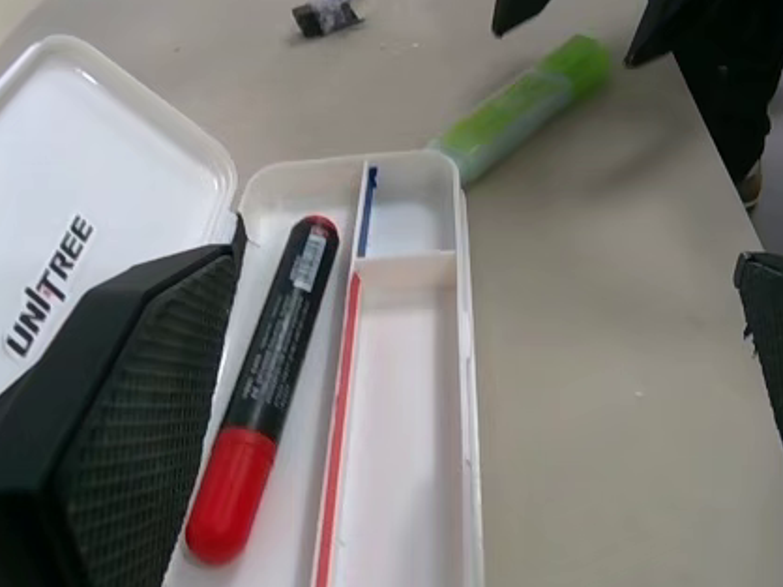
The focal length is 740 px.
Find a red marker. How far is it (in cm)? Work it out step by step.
Position in the image: (250, 430)
Edges: (238, 381), (291, 399)
Size in the image = √((291 − 238)² + (399 − 381)²) = 56 px
Actual size ≈ 1.6 cm
Distance = focal length × actual size ÷ size in the image = 740 × 1.6 ÷ 56 = 21.1 cm
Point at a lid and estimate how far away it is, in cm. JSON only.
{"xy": [68, 177], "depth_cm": 21.8}
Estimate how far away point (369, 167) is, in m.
0.28
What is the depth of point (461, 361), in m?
0.21
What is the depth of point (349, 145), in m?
0.32
